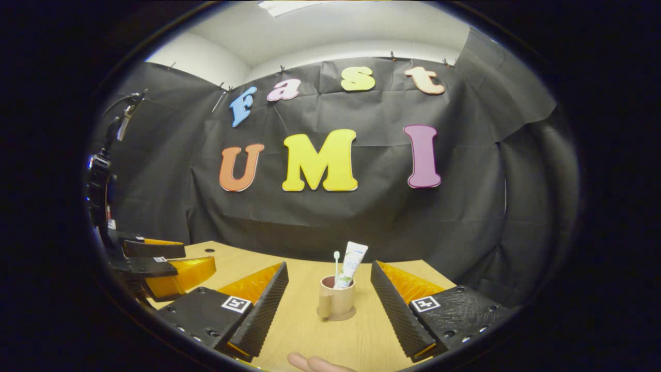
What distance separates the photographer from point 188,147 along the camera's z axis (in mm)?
756
